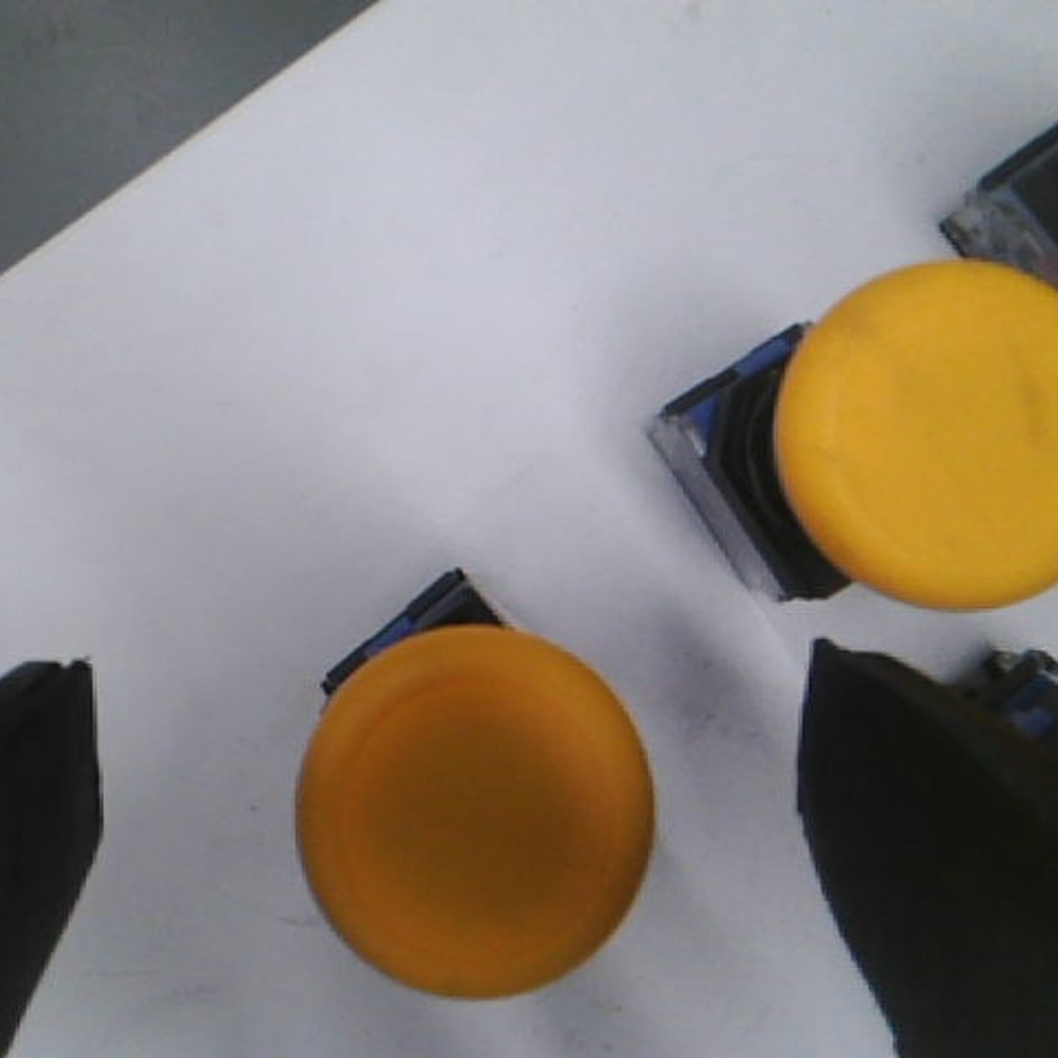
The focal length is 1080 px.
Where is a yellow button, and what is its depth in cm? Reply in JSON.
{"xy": [477, 810], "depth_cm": 11.4}
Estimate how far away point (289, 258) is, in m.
0.19
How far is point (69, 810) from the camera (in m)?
0.10
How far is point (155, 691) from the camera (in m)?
0.19
